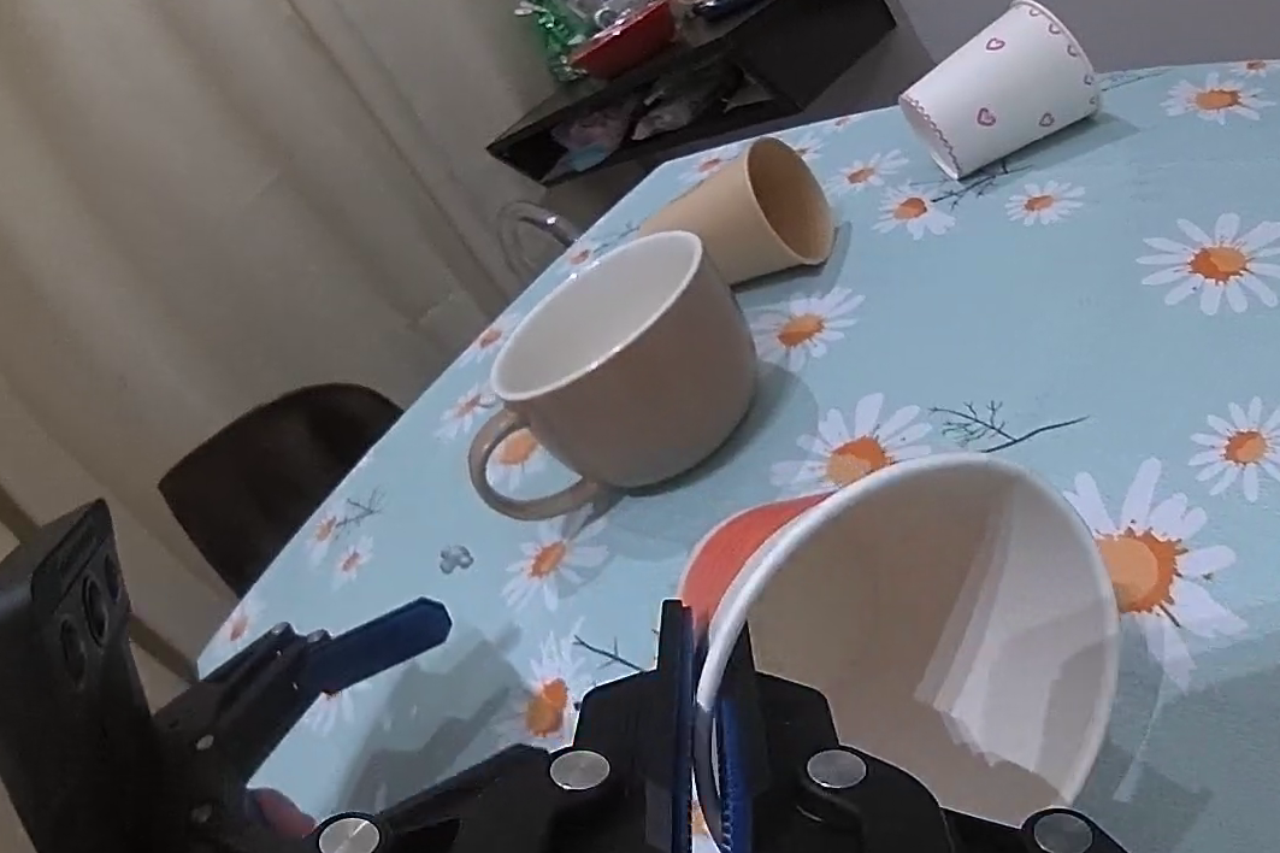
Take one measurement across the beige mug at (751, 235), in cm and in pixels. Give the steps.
Physical span: about 5.6 cm
Endpoints: (709, 177), (777, 271)
Apparent span = sqrt((777 - 709)^2 + (271 - 177)^2) = 116 px
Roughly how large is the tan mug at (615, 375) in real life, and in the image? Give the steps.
Physical span: about 11.2 cm
Endpoints: (471, 445), (741, 316)
Apparent span = sqrt((741 - 471)^2 + (445 - 316)^2) = 299 px
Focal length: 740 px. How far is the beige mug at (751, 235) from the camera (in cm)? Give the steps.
Depth = focal length * physical span / apparent span = 740 * 5.6 / 116 = 35.7 cm
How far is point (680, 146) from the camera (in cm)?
104.5
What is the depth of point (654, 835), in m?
0.071
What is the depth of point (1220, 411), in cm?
17.4
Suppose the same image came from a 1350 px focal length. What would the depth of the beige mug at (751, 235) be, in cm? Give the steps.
Depth = focal length * physical span / apparent span = 1350 * 5.6 / 116 = 65.2 cm
